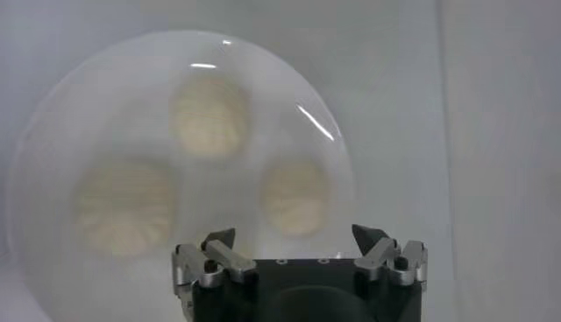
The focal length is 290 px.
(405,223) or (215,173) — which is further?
(405,223)

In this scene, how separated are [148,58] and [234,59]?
0.083 meters

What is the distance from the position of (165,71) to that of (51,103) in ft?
0.322

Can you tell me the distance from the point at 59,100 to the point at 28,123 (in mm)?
30

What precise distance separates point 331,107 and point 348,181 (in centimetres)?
10.0

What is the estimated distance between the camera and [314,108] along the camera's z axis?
33.3 cm

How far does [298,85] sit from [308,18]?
4.46 inches

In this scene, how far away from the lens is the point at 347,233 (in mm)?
346

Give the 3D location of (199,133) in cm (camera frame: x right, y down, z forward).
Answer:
(-8.6, -3.4, 29.7)

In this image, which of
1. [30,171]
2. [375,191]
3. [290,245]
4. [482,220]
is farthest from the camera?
[482,220]

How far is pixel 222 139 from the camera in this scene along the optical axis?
1.003 ft

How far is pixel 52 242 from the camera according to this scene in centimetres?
23.5

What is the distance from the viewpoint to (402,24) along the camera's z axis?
44.5cm

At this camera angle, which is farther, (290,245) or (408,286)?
(290,245)

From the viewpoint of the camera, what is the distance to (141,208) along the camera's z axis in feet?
0.878

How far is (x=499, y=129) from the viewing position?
0.464m

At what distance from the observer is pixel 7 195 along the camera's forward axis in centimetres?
23.0

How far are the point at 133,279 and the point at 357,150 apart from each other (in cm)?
29.1

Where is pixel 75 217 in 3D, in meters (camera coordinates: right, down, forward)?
(-0.177, 0.044, 0.245)

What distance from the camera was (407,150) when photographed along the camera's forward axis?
16.53 inches

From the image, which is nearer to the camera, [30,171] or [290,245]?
[30,171]

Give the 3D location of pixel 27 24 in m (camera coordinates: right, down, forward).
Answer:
(-0.225, -0.125, 0.252)

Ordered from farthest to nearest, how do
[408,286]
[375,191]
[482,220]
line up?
1. [482,220]
2. [375,191]
3. [408,286]
